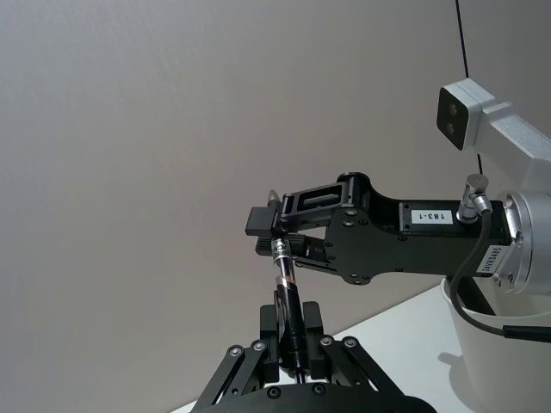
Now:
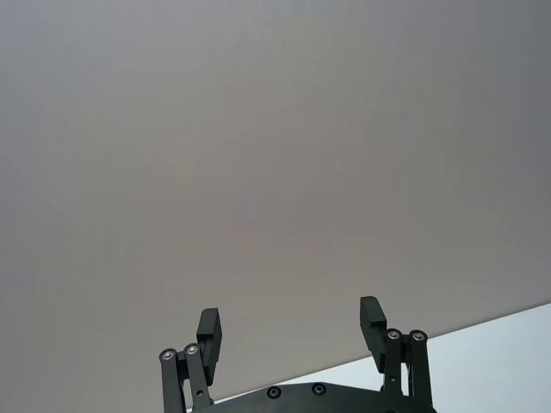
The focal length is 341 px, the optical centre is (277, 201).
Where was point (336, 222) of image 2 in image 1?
[180, 257]
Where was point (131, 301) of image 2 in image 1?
out of view
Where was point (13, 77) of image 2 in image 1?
out of view
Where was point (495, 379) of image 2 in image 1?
hidden
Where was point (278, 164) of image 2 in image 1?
[118, 203]
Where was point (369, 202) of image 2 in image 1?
[211, 237]
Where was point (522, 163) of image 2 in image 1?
hidden
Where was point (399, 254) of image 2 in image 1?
[243, 284]
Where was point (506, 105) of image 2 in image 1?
[320, 153]
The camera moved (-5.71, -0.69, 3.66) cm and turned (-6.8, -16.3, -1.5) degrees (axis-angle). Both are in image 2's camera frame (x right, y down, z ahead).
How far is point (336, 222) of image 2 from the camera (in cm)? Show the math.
Same point in image 1: (180, 257)
Lens distortion: small
Corrected for the turn = (180, 257) rotated by (6.8, 16.3, 1.5) degrees = (279, 213)
Shift in x = 279 - 336 = -57 px
Pixels from centre = 279 - 277 = 2 px
Depth = (focal length * move right - pixels from centre * move ahead) / shift = (341 * (-5.71) - 2 * 3.66) / (-57) = (-1947.11 - 7.32) / (-57) = -1954.43 / (-57) = 34.3 cm
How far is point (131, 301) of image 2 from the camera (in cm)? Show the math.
Same point in image 1: out of view, so can't triangulate
Estimated depth ≈ 35.6 cm
